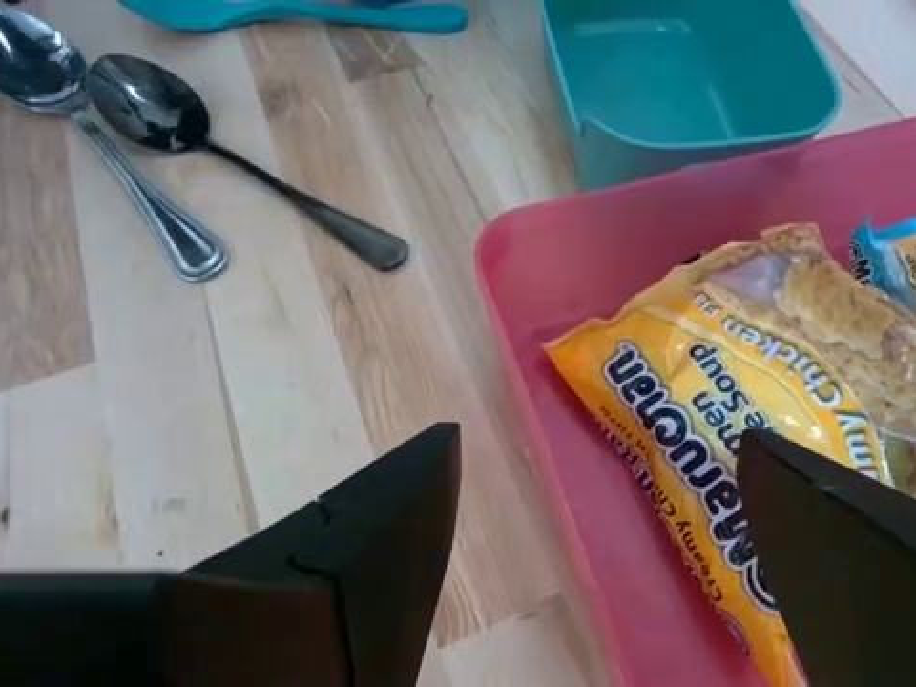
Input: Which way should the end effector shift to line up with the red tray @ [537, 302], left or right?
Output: left
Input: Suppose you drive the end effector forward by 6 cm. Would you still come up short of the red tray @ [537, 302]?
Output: Yes
